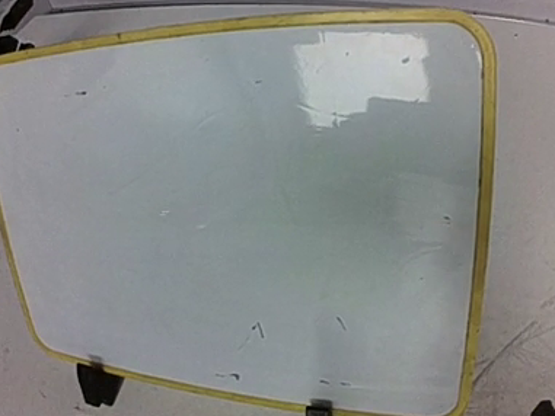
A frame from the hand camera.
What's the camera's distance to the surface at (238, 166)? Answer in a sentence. Its depth is about 24.1 cm.
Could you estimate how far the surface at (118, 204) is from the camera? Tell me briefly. About 26.5 cm from the camera.
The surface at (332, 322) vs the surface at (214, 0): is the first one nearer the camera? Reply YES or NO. YES.
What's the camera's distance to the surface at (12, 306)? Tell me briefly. About 40.0 cm.
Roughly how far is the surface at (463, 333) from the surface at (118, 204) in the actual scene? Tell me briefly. Roughly 19.1 cm.
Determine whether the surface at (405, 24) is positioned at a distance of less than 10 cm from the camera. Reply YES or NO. NO.
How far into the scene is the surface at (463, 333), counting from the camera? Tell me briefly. Looks like 22.5 cm.
